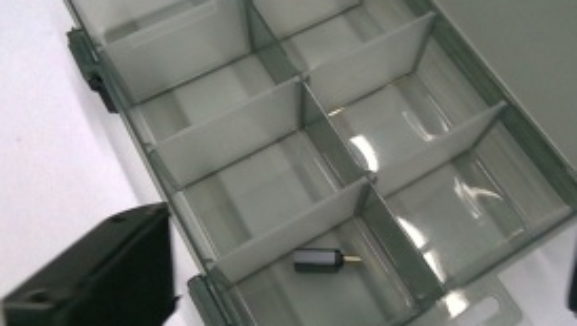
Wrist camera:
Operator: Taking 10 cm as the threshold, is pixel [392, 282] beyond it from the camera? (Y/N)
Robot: Y
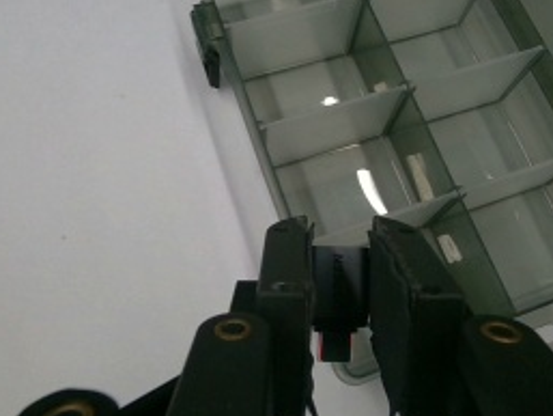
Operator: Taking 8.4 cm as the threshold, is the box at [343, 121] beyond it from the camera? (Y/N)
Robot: Y
